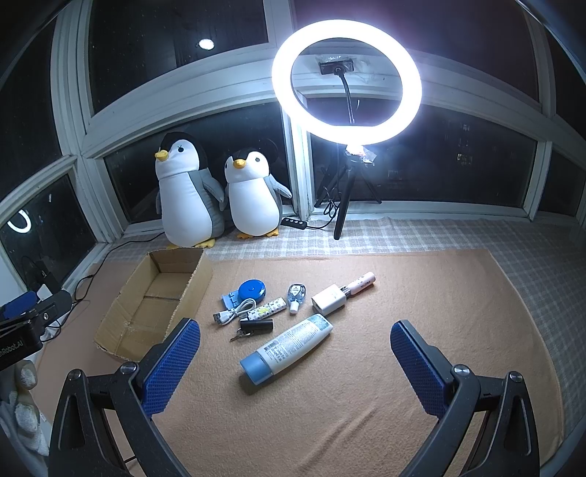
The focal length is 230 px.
- Estimate the real-world distance between the patterned stick at pixel (266, 308) and the pink-tipped tube at pixel (361, 283).
- approx 16.8 centimetres
- i need the depth for the black key fob at pixel (256, 326)
- Estimated at 34.0 centimetres.
- How far off is the blue-capped white bottle at pixel (288, 349) from whoever took this picture?
- 29.2 centimetres.
- I want the one farther from the camera, point (282, 334) or the small white-and-blue dispenser at pixel (295, 294).
- Looks like the small white-and-blue dispenser at pixel (295, 294).
- Find the depth of the patterned stick at pixel (266, 308).
- It's roughly 36.9 centimetres from the lens.
